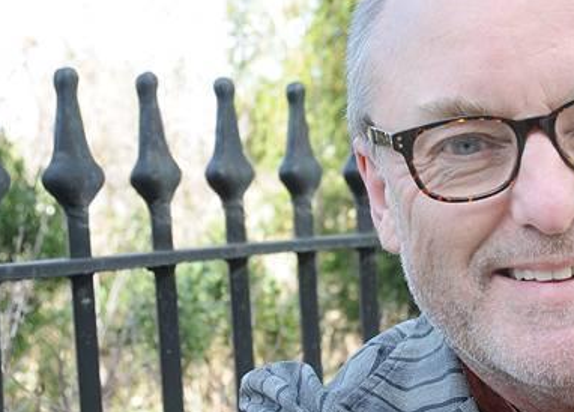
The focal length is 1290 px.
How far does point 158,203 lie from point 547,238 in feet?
4.05

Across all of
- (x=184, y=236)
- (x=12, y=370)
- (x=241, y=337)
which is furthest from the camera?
(x=184, y=236)

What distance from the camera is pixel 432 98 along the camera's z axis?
1786 mm

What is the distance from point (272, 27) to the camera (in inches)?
308

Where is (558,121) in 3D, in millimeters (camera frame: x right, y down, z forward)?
(364, -114, 1719)

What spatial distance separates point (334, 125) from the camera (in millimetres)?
6997

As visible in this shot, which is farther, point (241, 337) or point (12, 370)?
point (12, 370)

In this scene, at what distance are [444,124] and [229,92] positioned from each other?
121 centimetres

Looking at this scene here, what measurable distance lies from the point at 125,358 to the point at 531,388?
3.84 meters

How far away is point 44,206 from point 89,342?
2.45 metres

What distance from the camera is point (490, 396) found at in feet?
6.19

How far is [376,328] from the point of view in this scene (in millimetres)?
3251

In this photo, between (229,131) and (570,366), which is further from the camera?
(229,131)

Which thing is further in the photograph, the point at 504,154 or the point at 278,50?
the point at 278,50

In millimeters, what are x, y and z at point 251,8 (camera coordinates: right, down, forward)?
(-215, -1210, 7946)

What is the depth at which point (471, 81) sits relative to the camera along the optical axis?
175 cm

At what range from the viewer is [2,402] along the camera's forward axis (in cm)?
240

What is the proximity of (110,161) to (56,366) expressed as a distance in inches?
81.4

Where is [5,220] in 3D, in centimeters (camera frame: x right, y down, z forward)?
(-103, 5, 482)

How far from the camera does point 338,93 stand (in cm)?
713

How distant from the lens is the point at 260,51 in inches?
307

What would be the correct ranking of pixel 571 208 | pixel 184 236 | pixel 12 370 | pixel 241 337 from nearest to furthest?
pixel 571 208
pixel 241 337
pixel 12 370
pixel 184 236

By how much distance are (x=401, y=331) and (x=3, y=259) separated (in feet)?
10.0
